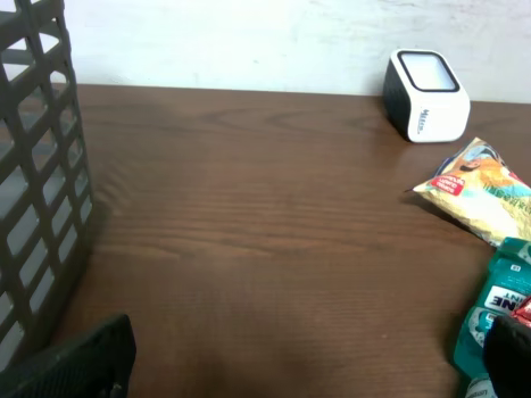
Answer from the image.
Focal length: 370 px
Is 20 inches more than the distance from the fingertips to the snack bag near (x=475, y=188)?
yes

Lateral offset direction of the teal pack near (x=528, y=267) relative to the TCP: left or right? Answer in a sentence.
To grasp the teal pack near (x=528, y=267), the jaws have to slide right.

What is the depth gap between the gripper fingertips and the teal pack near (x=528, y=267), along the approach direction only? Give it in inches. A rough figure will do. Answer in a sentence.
Depth-wise, along the approach, the teal pack near (x=528, y=267) lies in front of the fingers by 6 inches.

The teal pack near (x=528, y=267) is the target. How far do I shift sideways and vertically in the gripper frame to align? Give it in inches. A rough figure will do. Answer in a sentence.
To line the gripper up with the teal pack near (x=528, y=267) in its own frame, it should move 7 inches right and 4 inches down.

